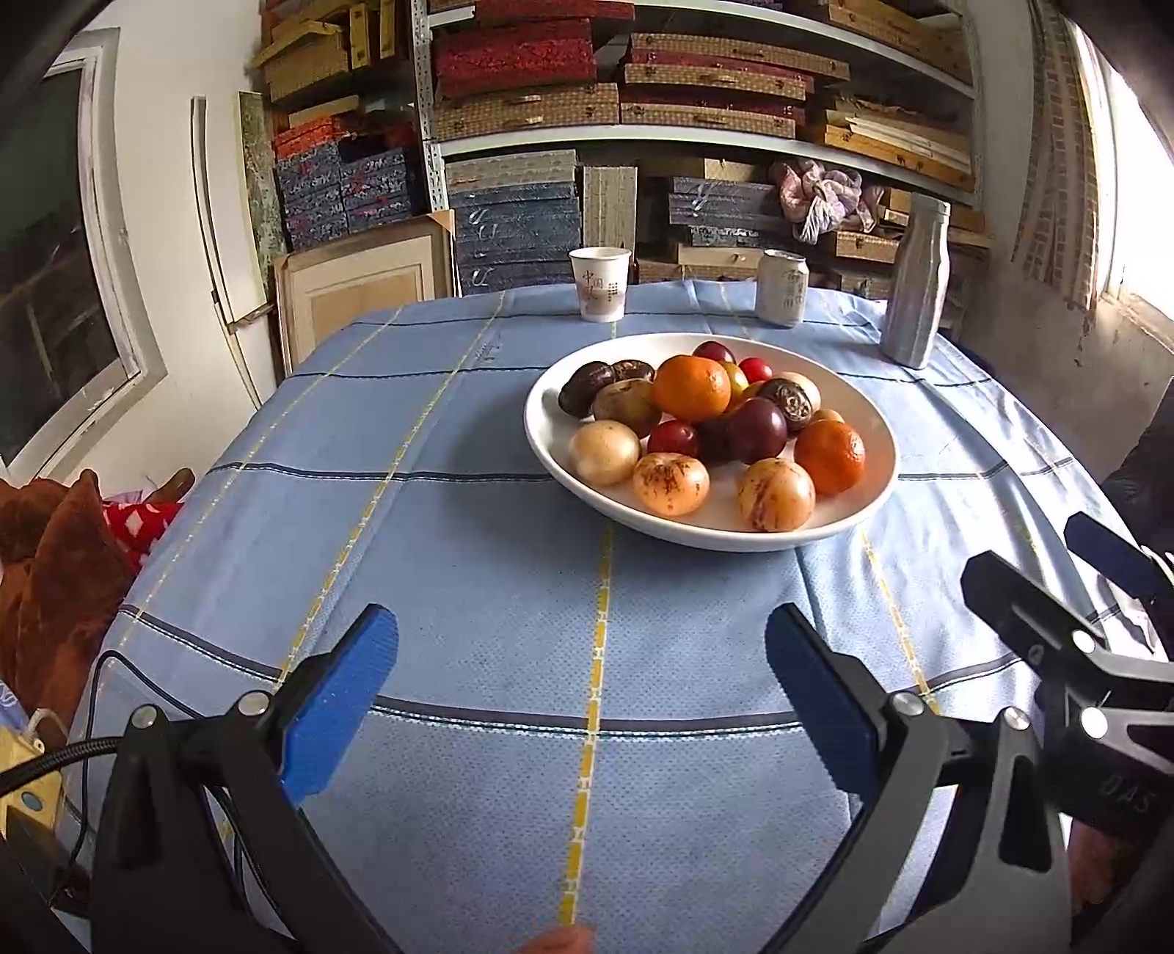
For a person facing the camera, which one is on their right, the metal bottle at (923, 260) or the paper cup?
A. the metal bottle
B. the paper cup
B.
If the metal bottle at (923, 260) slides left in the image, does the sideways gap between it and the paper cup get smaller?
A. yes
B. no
A.
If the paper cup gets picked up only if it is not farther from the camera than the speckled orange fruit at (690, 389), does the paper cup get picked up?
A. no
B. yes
A.
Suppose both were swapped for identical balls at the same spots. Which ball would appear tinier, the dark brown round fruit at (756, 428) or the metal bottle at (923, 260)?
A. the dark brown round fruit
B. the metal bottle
B.
